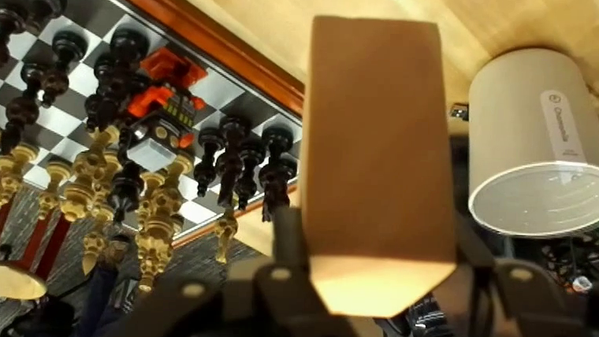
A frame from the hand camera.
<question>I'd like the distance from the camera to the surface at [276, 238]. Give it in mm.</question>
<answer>145 mm</answer>
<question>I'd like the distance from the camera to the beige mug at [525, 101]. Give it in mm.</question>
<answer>433 mm</answer>
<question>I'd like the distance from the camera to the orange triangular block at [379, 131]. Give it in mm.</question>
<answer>158 mm</answer>
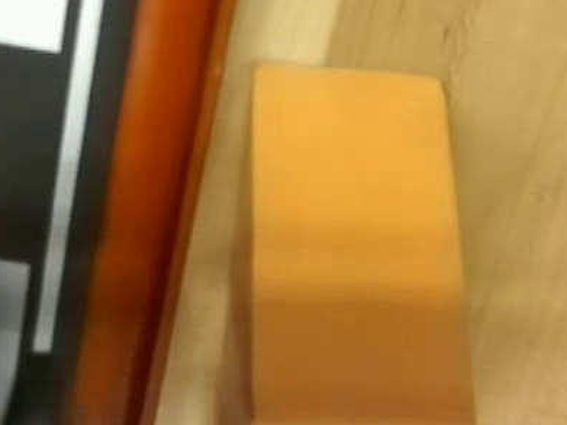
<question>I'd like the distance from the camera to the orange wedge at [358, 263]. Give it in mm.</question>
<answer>186 mm</answer>
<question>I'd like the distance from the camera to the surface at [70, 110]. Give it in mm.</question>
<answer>188 mm</answer>
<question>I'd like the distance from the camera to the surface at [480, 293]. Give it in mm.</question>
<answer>230 mm</answer>
